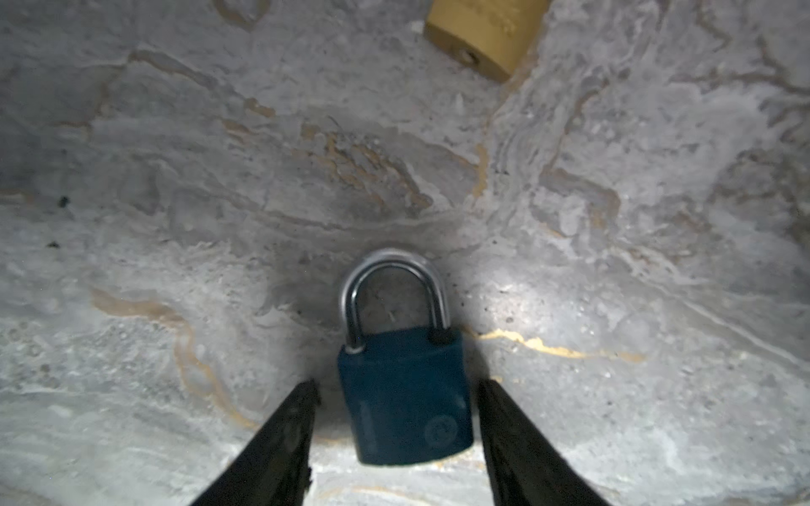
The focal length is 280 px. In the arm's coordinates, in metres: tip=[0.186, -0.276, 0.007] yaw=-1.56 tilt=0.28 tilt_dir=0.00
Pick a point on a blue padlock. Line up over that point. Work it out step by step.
Blue padlock: at (403, 378)
Spot straight below the gripper: (395, 400)
Gap right in the picture ≈ 0.002 m
Gap up in the picture ≈ 0.017 m
Picture right, in the arm's axes = (cos(yaw), sin(yaw)) = (cos(-1.56), sin(-1.56)) = (0.011, -1.000)
Picture up, in the arm's axes = (-sin(yaw), cos(yaw)) = (1.000, 0.011)
Move = gap right × picture right + gap up × picture up = 0.002 × (0.011, -1.000) + 0.017 × (1.000, 0.011) = (0.017, -0.002) m
Goal = tip + move = (0.186, -0.276) + (0.017, -0.002) = (0.203, -0.278) m
Distance to move = √(0.017² + (-0.002)²) = 0.017 m
Lined up already (within 0.02 m)? 0.017 < 0.02, so yes
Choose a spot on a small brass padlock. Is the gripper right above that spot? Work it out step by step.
Small brass padlock: at (485, 32)
Spot straight below the gripper: (395, 400)
Gap right in the picture ≈ 0.021 m
Gap up in the picture ≈ 0.099 m
Picture right, in the arm's axes = (cos(yaw), sin(yaw)) = (cos(-1.56), sin(-1.56)) = (0.011, -1.000)
Picture up, in the arm's axes = (-sin(yaw), cos(yaw)) = (1.000, 0.011)
Move = gap right × picture right + gap up × picture up = 0.021 × (0.011, -1.000) + 0.099 × (1.000, 0.011) = (0.099, -0.020) m
Goal = tip + move = (0.186, -0.276) + (0.099, -0.020) = (0.285, -0.296) m
Distance to move = √(0.099² + (-0.020)²) = 0.101 m
Lined up (within 0.02 m)? 0.101 ≥ 0.02, so no
